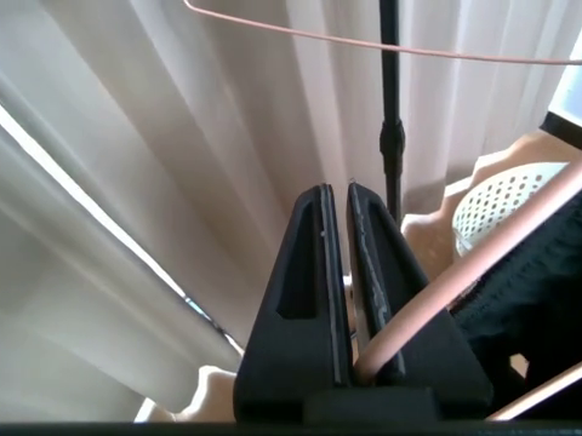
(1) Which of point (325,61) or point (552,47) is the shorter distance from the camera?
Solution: point (325,61)
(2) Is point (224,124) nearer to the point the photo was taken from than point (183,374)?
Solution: yes
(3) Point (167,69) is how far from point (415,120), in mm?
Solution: 631
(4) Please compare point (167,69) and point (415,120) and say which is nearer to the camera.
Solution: point (167,69)
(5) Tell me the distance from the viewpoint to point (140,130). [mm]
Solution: 652
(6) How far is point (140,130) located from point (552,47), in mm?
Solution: 1198
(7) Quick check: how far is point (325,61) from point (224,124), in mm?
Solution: 219
